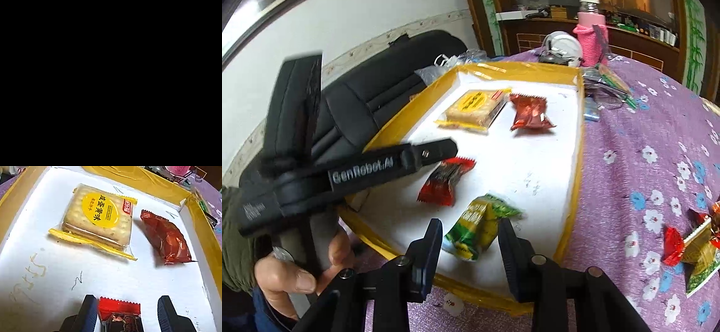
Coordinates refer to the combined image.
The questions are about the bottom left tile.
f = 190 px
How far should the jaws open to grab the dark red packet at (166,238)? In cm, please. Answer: Approx. 3.6 cm.
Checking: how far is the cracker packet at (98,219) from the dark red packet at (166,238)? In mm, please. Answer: Approx. 75 mm.
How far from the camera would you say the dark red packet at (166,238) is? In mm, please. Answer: Approx. 205 mm.
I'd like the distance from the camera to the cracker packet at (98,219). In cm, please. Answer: Approx. 18.5 cm.
